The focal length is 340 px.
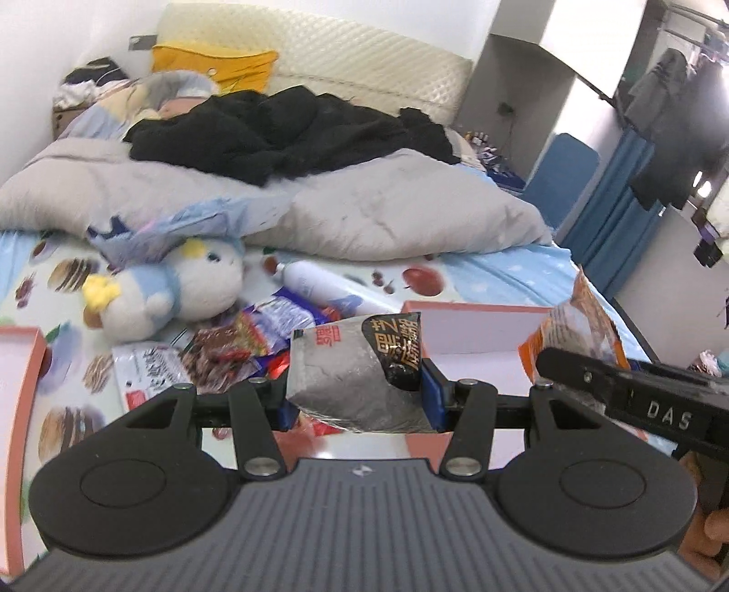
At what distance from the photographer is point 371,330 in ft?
0.436

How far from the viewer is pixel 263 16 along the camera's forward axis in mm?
1272

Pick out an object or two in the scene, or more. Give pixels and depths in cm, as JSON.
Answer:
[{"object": "grey duvet", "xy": [387, 219], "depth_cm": 70.4}, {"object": "bed", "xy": [501, 273], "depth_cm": 79.3}]

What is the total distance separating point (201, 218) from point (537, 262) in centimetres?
88.1

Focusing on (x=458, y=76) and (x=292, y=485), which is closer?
(x=292, y=485)

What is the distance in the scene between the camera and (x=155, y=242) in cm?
39.5

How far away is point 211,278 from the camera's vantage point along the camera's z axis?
0.425 meters

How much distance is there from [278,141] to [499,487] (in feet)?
2.680

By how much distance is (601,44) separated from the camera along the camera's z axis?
1230 millimetres

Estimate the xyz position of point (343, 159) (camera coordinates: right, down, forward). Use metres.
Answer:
(-0.050, -0.304, 0.800)

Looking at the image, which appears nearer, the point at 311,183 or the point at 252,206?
the point at 252,206

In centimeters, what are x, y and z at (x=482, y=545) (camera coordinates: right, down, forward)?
(1.8, 4.0, 3.8)

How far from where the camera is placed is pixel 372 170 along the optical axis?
811 mm

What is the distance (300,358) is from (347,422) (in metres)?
0.031

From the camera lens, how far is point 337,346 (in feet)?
0.421

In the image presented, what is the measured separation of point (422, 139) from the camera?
1384 millimetres

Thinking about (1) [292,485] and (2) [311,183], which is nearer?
(1) [292,485]

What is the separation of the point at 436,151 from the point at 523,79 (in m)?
1.131
